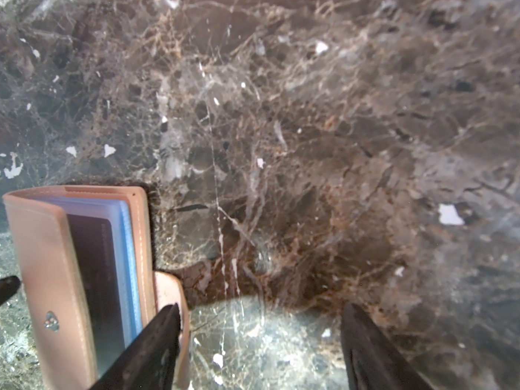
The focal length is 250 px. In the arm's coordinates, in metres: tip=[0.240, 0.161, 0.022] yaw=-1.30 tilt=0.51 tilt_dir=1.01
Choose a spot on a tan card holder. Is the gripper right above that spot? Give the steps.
Tan card holder: pixel (50, 295)
Going straight down, the gripper lands at: (270, 297)
Offset right in the image ~ -0.099 m
Offset up in the image ~ -0.004 m
Image right, in the arm's axes = (cos(yaw), sin(yaw)) = (cos(-1.30), sin(-1.30)) = (0.267, -0.964)
Image up, in the arm's axes = (-sin(yaw), cos(yaw)) = (0.964, 0.267)
Move = offset right * image right + offset up * image up = -0.099 * (0.267, -0.964) + (-0.004) * (0.964, 0.267) = (-0.030, 0.094) m
Goal = tip + move = (0.240, 0.161) + (-0.030, 0.094) = (0.210, 0.255) m
Length of the move = sqrt((-0.030)**2 + 0.094**2) = 0.099 m
Lined up (within 0.02 m)? 0.099 >= 0.02, so no
